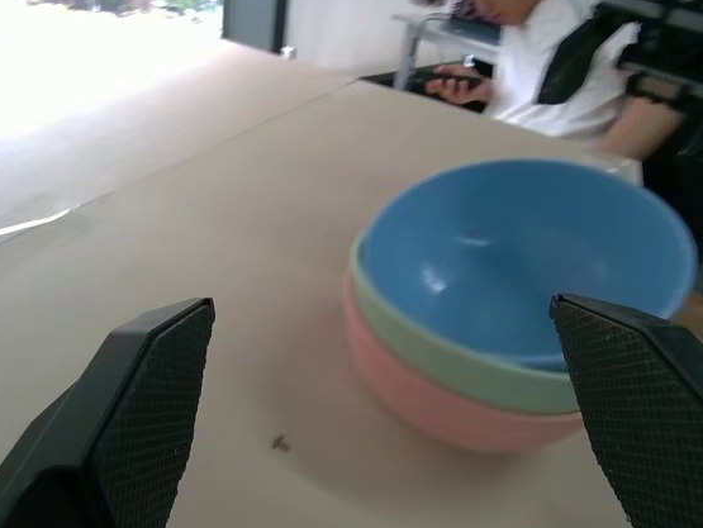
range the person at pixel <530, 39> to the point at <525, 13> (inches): 1.8
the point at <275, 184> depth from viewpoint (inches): 16.2
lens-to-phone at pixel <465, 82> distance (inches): 37.2
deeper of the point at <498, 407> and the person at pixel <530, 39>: person at pixel <530, 39>
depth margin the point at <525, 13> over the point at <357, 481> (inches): 26.8
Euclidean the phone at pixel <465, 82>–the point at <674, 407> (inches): 38.0
